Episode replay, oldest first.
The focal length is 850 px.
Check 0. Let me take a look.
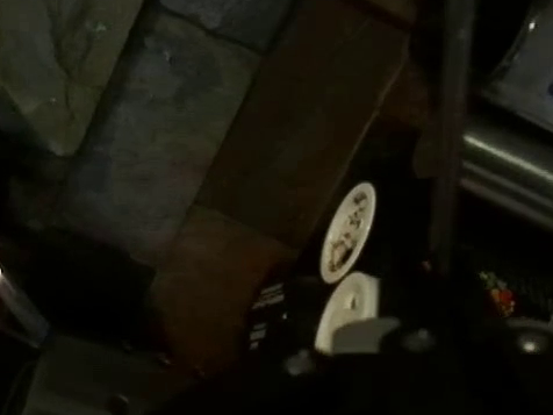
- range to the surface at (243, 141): 329 millimeters
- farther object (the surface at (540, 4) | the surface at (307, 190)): The surface at (307, 190)
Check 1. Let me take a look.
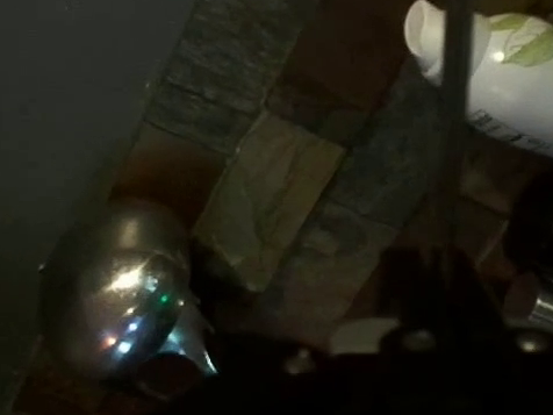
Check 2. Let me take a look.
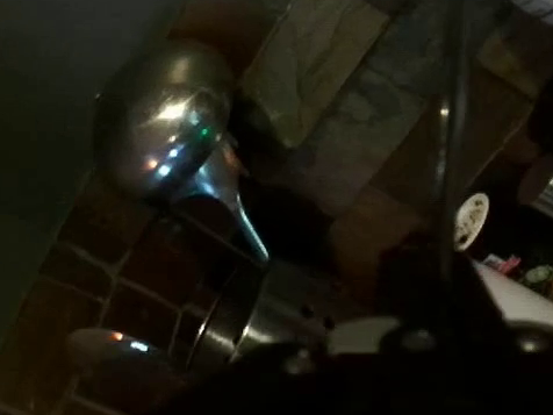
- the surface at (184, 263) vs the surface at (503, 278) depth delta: 99 millimeters
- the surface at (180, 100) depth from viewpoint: 429 millimeters
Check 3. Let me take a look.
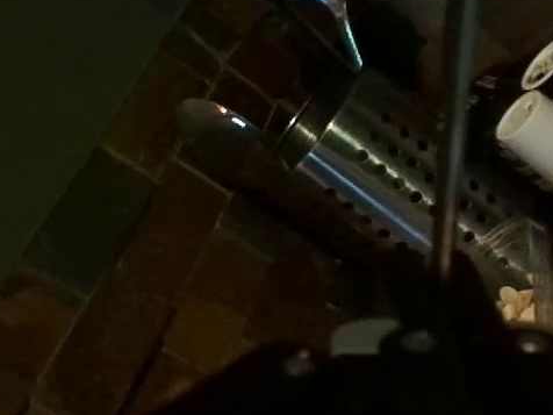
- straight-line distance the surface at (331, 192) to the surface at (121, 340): 163 millimeters
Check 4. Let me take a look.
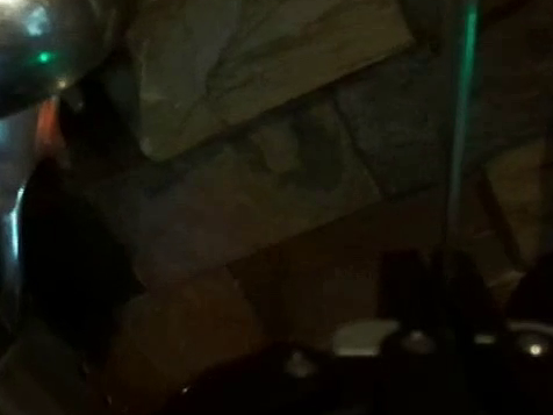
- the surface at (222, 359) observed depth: 339 millimeters
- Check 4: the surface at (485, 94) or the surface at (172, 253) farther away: The surface at (172, 253)
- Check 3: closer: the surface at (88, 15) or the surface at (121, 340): The surface at (121, 340)
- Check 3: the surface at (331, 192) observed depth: 552 millimeters
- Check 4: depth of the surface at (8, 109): 212 millimeters
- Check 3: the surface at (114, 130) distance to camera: 577 millimeters
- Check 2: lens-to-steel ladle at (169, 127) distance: 426 millimeters
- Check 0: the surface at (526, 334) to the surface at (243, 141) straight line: 210 millimeters
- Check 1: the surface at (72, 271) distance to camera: 395 millimeters
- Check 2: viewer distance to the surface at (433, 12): 443 millimeters
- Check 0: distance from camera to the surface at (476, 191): 305 millimeters
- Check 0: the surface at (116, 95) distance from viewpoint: 318 millimeters
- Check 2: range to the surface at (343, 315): 485 millimeters
